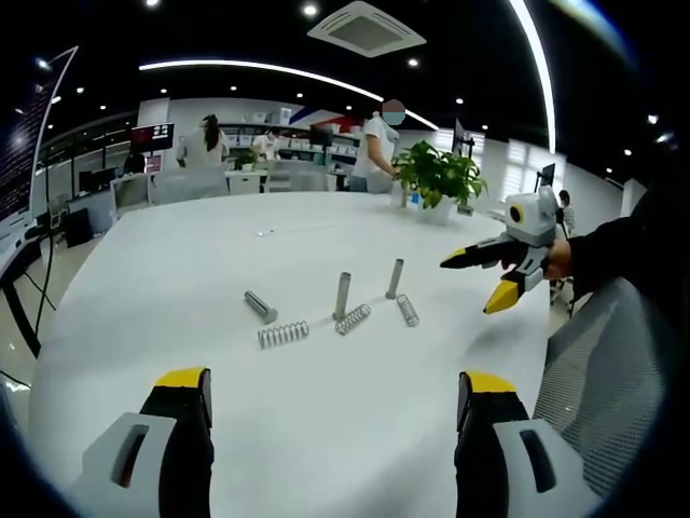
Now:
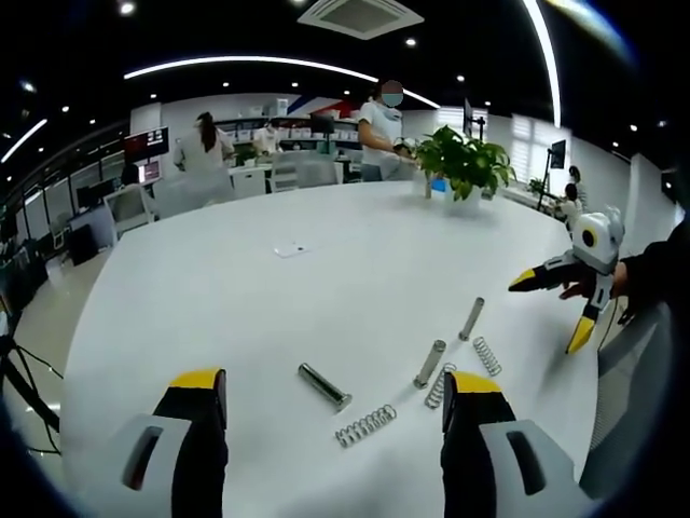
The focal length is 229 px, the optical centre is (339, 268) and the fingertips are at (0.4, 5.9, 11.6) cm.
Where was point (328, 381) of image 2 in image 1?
[262, 300]
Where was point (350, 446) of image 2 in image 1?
[268, 347]
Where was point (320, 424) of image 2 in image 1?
[250, 331]
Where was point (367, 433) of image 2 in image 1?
[282, 341]
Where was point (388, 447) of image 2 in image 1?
[299, 354]
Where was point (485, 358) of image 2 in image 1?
[405, 310]
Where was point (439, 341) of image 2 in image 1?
[346, 273]
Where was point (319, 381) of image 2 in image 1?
[255, 300]
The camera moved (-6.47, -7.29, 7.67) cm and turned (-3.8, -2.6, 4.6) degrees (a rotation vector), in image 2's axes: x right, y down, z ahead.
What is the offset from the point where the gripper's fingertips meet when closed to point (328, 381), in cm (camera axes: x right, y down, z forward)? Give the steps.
Match in image 1: (262, 300)
Lens distortion: too large to triangulate
Estimated depth ≈ 18.7 cm
Right of the camera ≈ -1.0 cm
Down from the camera ≈ 10.1 cm
Offset = (right, down, depth) - fingertips = (-1.0, 10.1, 18.7) - (0.4, 5.9, 11.6) = (-1.4, 4.2, 7.1) cm
Between the fingers? no
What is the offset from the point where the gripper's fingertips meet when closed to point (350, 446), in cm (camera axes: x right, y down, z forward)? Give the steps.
Match in image 1: (268, 347)
Lens distortion: too large to triangulate
Estimated depth ≈ 14.2 cm
Right of the camera ≈ 0.9 cm
Down from the camera ≈ 14.2 cm
Offset = (right, down, depth) - fingertips = (0.9, 14.2, 14.2) - (0.4, 5.9, 11.6) = (0.5, 8.3, 2.6) cm
Between the fingers? no
